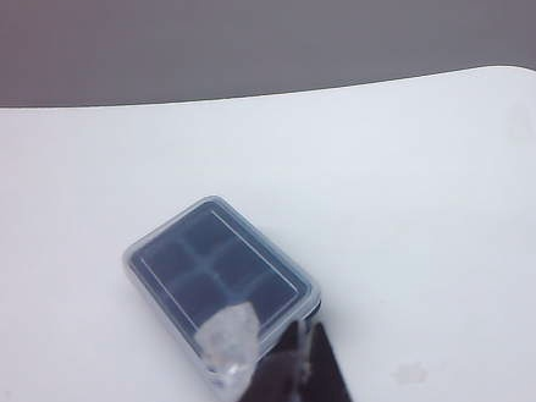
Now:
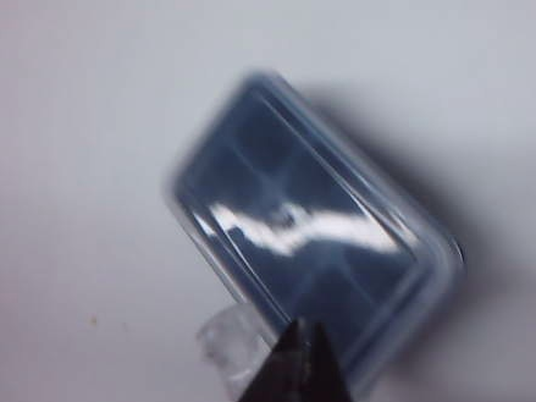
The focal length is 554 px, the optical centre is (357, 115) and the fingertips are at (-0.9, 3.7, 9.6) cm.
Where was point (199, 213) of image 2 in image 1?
[145, 277]
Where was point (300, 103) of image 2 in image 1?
[239, 213]
